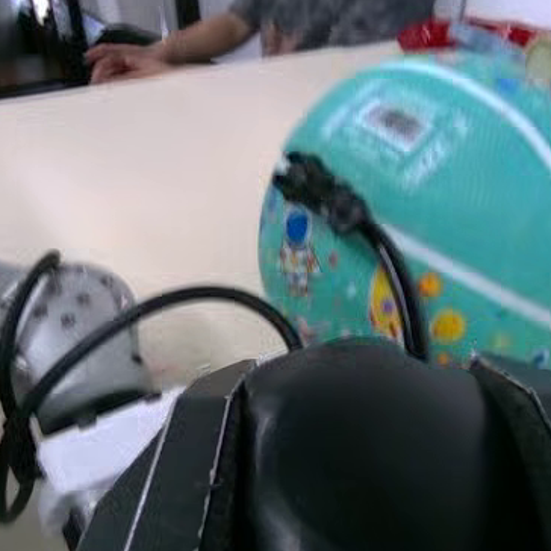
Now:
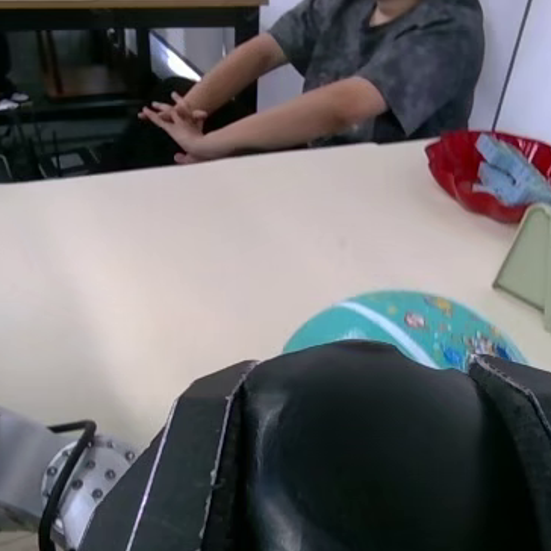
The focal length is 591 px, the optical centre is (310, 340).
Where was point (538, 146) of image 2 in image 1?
[511, 26]
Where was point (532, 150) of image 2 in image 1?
[506, 30]
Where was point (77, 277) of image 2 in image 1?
[26, 183]
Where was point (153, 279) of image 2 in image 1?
[114, 176]
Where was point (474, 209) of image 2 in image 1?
hidden
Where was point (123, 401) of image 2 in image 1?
hidden
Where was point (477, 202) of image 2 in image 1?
hidden
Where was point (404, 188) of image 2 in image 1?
hidden
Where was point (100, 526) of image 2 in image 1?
on the gripper
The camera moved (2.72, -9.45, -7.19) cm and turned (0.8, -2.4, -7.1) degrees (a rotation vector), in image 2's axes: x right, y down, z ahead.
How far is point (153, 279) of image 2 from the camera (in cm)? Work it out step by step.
Same point in image 1: (114, 176)
Lens distortion: small
Without the rotation = (114, 176) rotated by (-0.8, 2.4, 7.1) degrees = (163, 166)
Disparity in y = 166 − 279 = -113 px
Pixels from centre = 166 − 340 = -174 px
Depth = (focal length × move down − pixels from centre × move ahead) / disparity = (591 × (-9.45) − (-174) × (-7.19)) / (-113) = (-5584.95 − 1251.06) / (-113) = -6836.01 / (-113) = 60.5 cm
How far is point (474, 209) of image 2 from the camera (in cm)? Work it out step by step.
Same point in image 1: hidden, so can't triangulate
Depth by eye ≈ 76.4 cm
